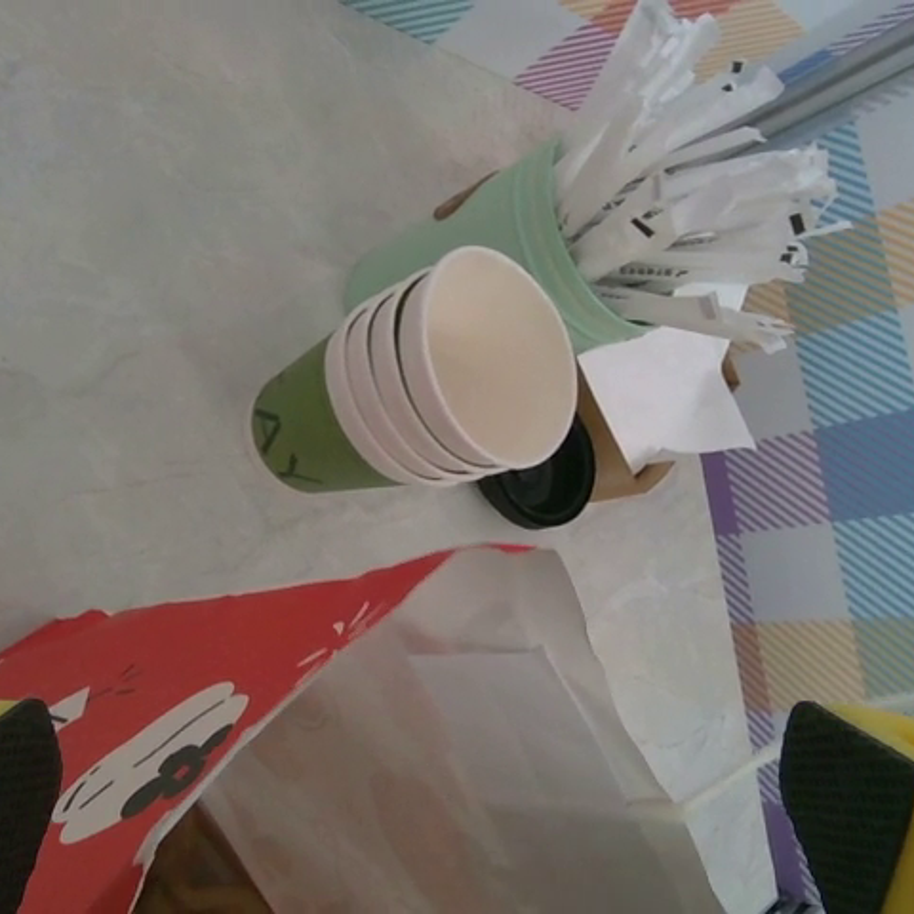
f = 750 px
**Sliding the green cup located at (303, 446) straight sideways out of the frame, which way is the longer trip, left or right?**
Right

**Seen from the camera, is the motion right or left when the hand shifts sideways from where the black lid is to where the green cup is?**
Left

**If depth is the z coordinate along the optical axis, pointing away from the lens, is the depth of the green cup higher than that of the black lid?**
No

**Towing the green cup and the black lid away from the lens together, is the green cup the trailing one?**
Yes

